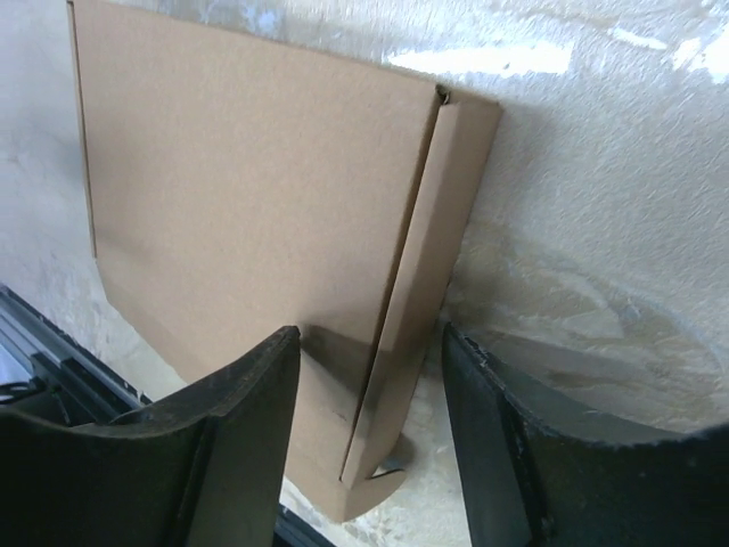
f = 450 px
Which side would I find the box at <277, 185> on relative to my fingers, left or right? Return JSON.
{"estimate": "left"}

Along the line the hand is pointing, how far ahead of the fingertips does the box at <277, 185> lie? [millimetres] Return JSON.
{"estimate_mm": 32}

